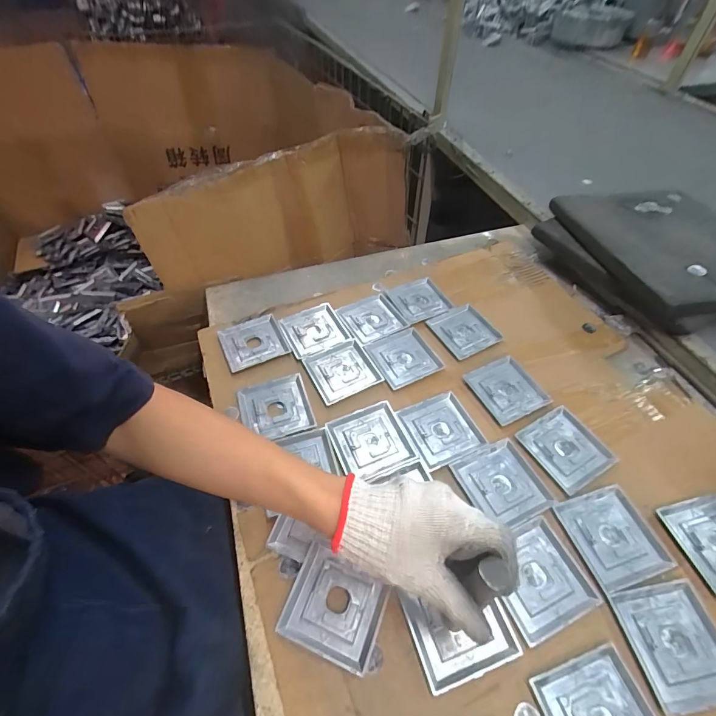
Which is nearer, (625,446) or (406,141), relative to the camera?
(625,446)

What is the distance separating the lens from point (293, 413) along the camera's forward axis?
506mm

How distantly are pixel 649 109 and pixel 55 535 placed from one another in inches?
70.93

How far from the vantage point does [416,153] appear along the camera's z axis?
701 millimetres

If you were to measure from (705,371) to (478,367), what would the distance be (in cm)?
31.2

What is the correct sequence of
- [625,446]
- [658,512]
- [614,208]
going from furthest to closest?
[614,208]
[625,446]
[658,512]

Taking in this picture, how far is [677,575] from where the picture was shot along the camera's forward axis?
0.384 meters

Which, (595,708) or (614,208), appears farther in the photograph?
(614,208)

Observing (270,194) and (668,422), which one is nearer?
(668,422)

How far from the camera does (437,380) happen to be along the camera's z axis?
53.7cm

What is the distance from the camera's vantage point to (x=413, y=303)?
63.3 cm

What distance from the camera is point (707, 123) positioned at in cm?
119.6

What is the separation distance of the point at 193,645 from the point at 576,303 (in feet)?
2.266

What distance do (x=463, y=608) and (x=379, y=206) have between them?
0.725 meters

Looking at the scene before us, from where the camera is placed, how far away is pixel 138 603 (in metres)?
0.374

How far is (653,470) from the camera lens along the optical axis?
0.454 metres

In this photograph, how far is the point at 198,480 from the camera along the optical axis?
342 millimetres

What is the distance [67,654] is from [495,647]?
0.373 m

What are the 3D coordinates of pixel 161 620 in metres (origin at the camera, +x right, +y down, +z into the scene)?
(-0.200, 0.268, 0.385)

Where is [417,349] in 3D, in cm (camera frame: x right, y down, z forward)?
(9.0, -1.2, 57.0)

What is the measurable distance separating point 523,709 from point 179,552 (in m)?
0.365

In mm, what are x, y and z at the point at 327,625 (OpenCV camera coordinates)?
(-28, 253, 356)

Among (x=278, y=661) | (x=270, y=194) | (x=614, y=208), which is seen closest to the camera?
(x=278, y=661)
